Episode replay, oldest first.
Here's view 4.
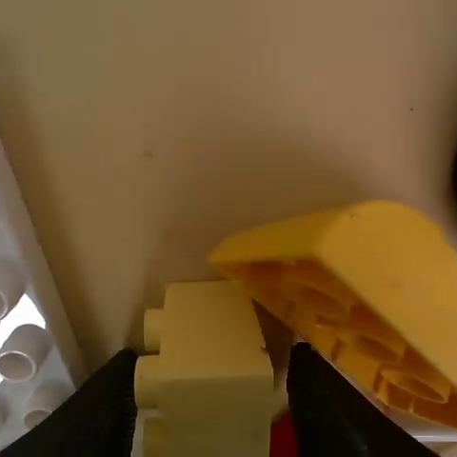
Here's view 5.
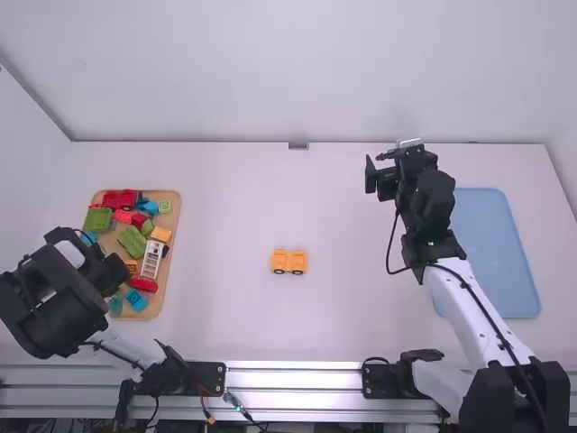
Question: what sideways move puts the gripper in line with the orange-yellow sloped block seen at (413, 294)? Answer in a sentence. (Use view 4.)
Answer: Centering the tool tip on the orange-yellow sloped block seen at (413, 294) calls for a sideways translation of 33 millimetres to the right.

